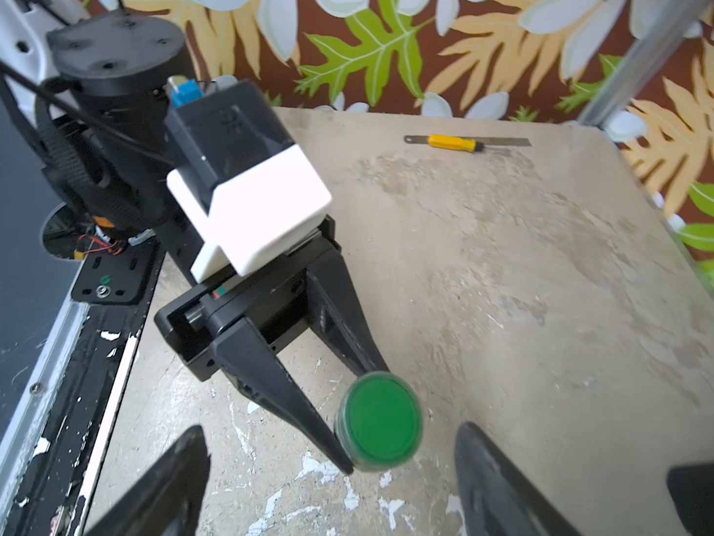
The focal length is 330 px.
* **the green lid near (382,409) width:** 31 millimeters.
